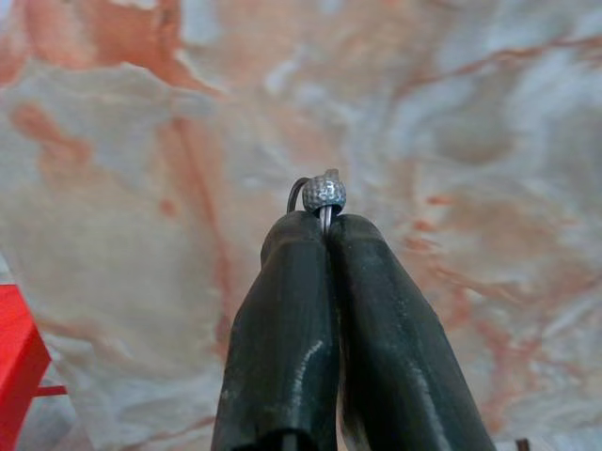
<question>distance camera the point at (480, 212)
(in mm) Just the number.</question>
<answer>287</answer>
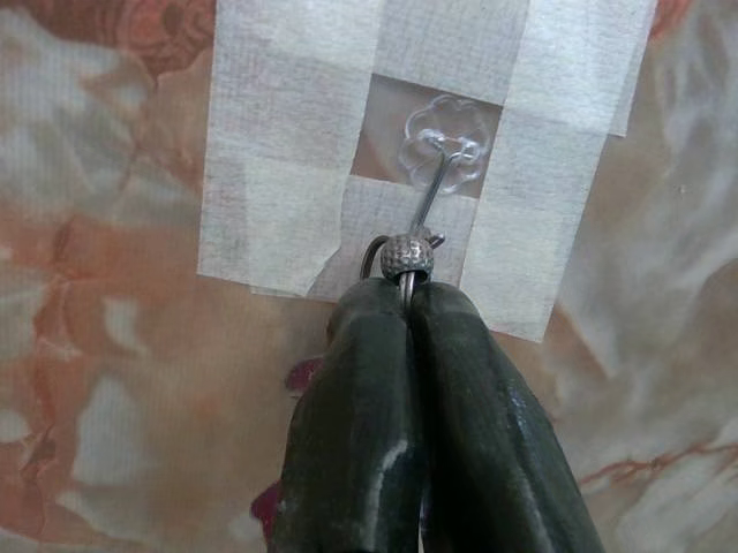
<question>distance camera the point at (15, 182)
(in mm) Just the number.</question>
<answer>104</answer>
